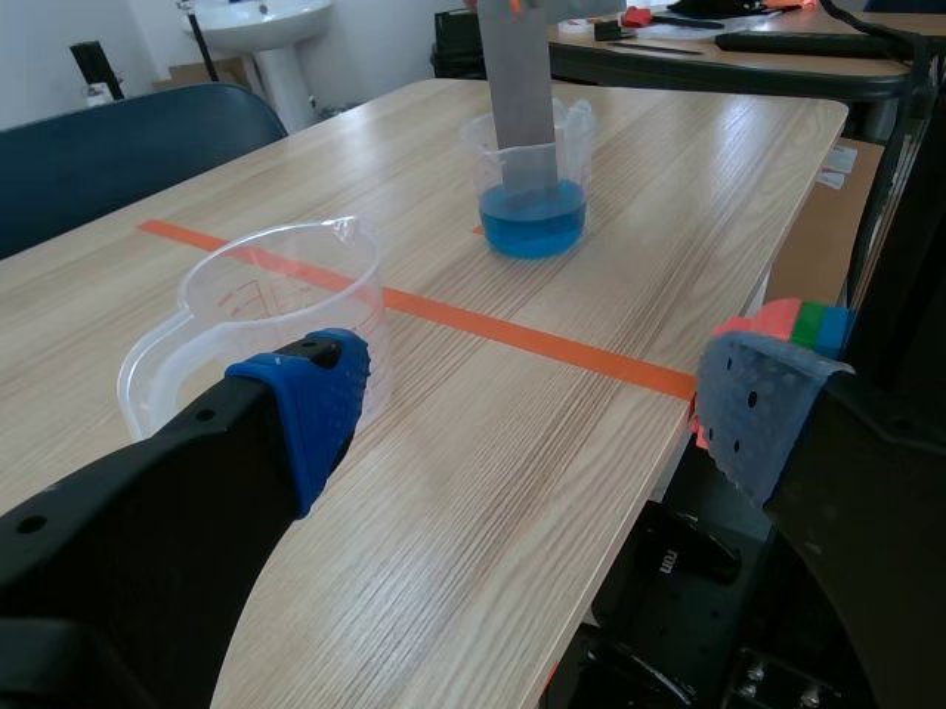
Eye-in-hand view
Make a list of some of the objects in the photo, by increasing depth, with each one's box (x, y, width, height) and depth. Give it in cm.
clear plastic measuring cup: [118, 217, 274, 223], 30.1 cm
orange tape strip: [139, 220, 556, 180], 31.1 cm
clear plastic measuring cup: [461, 99, 136, 158], 38.7 cm
blue liquid: [480, 180, 105, 78], 40.1 cm
dark blue chair: [0, 83, 287, 175], 63.7 cm
cardboard box: [764, 139, 120, 167], 81.0 cm
cardboard box: [152, 58, 101, 32], 239.1 cm

